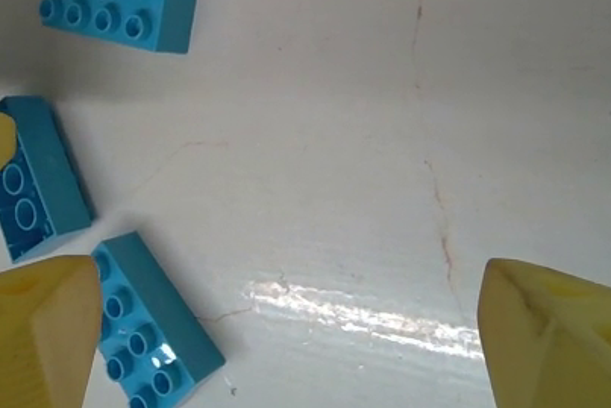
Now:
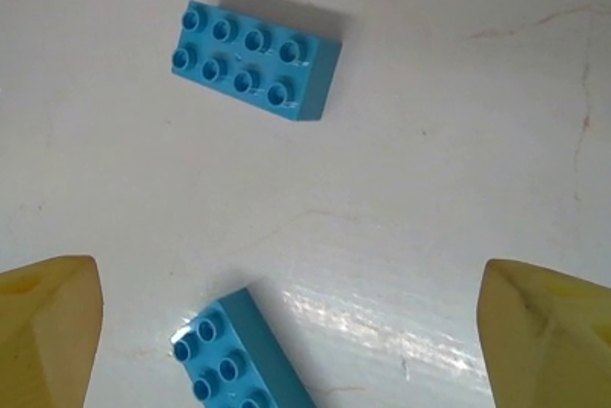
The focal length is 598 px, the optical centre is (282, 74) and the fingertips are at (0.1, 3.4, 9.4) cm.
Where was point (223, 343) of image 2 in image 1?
[110, 282]
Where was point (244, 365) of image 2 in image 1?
[131, 300]
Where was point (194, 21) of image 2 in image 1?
out of view
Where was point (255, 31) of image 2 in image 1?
out of view
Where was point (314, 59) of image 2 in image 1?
out of view
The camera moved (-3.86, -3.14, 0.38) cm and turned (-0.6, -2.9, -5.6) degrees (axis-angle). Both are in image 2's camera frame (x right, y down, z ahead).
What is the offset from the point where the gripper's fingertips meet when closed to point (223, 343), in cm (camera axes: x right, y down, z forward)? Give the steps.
Same point in image 1: (110, 282)
Lens distortion: small
With the camera's turn undone = (110, 282) rotated by (0.6, 2.9, 5.6) degrees = (124, 256)
Parallax in x = 124 - 223 = -99 px
Pixels from centre = 124 - 282 = -158 px
Depth = (focal length * move right - pixels from centre * move ahead) / parallax = (598 * (-3.86) - (-158) * 0.38) / (-99) = (-2308.28 - (-60.04)) / (-99) = -2248.24 / (-99) = 22.7 cm
Right of the camera = (x - centre x) * depth / focal length = (223 - 282) * 22.7 / 598 = -2.2 cm
Down from the camera = (y - centre y) * depth / focal length = (343 - 74) * 22.7 / 598 = 10.2 cm
Offset = (right, down, depth) - fingertips = (-2.2, 10.2, 22.7) - (0.1, 3.4, 9.4) = (-2.3, 6.8, 13.3) cm
Is that point where the fingertips would close? no
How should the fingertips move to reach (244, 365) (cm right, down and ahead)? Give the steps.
Same point in image 1: (131, 300)
Lens distortion: small
With the camera's turn undone = (131, 300) rotated by (0.6, 2.9, 5.6) degrees = (143, 276)
Parallax in x = 143 - 244 = -101 px
Pixels from centre = 143 - 282 = -139 px
Depth = (focal length * move right - pixels from centre * move ahead) / parallax = (598 * (-3.86) - (-139) * 0.38) / (-101) = (-2308.28 - (-52.82)) / (-101) = -2255.46 / (-101) = 22.3 cm
Right of the camera = (x - centre x) * depth / focal length = (244 - 282) * 22.3 / 598 = -1.4 cm
Down from the camera = (y - centre y) * depth / focal length = (365 - 74) * 22.3 / 598 = 10.9 cm
Offset = (right, down, depth) - fingertips = (-1.4, 10.9, 22.3) - (0.1, 3.4, 9.4) = (-1.5, 7.5, 12.9) cm
Is that point where the fingertips would close? no
